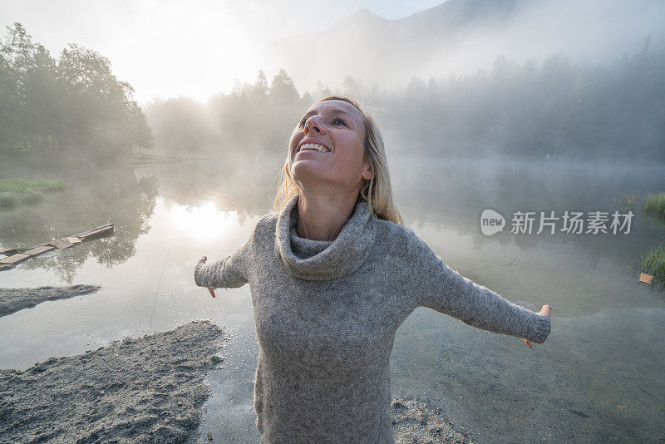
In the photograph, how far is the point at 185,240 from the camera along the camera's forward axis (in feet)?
25.7

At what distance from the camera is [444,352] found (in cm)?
394

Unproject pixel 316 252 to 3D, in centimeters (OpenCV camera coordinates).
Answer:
(-7, 13, 129)

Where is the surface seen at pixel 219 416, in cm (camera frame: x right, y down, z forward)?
(-109, 188, 281)

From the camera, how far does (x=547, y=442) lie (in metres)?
2.76

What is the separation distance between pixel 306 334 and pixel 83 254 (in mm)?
7983

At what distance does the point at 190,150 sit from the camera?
61.2 meters

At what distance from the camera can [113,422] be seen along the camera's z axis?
2.49 meters

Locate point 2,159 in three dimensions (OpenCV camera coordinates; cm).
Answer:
(-2945, -561, 2603)

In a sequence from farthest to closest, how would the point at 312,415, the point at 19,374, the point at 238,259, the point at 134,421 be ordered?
the point at 19,374 > the point at 134,421 > the point at 238,259 > the point at 312,415

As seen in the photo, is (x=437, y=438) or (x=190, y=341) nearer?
(x=437, y=438)

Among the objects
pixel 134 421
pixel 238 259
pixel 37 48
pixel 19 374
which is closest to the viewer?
pixel 238 259

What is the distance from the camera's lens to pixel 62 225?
30.5 feet

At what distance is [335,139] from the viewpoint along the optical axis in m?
1.39

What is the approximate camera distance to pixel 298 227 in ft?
4.94

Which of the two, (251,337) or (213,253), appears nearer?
(251,337)

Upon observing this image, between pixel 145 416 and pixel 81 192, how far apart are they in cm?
1829

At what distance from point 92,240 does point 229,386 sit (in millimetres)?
7062

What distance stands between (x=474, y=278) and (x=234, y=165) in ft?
120

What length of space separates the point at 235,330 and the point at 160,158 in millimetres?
51724

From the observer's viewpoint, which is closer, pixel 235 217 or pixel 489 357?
pixel 489 357

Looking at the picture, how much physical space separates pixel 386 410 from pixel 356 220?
1.04 m

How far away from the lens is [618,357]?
3996 mm
